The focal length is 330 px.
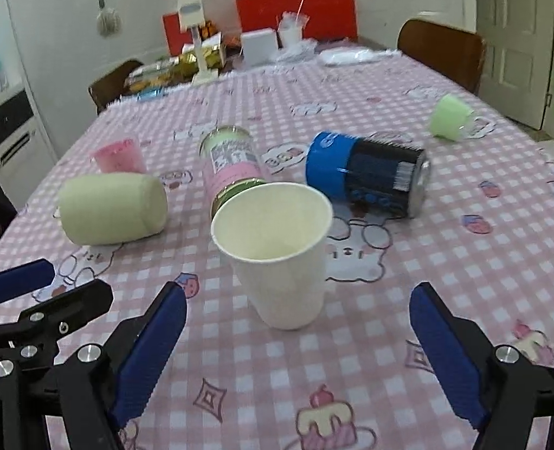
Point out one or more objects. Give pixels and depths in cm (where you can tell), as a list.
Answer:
- white paper cup [282,249]
- pink checked tablecloth [488,279]: 23.3 cm

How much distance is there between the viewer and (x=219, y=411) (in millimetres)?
195

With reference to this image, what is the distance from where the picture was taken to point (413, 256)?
0.886ft

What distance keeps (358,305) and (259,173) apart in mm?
139

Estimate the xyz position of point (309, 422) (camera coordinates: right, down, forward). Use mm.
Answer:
(18, 124, 182)

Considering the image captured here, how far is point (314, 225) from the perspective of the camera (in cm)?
21.5

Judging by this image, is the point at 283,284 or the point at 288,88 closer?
the point at 283,284

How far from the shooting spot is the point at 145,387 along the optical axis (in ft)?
0.271

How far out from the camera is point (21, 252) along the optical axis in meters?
0.362

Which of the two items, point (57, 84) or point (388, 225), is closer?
point (388, 225)

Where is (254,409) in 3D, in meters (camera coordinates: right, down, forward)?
(-0.016, 0.121, 0.195)

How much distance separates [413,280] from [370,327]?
0.056 meters

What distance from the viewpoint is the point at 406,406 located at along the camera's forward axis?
6.95 inches

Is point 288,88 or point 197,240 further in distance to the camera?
point 288,88

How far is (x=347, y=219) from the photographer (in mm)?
321

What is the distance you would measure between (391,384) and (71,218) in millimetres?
324

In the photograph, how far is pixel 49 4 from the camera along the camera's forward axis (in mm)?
963

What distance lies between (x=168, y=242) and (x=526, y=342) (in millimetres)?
336
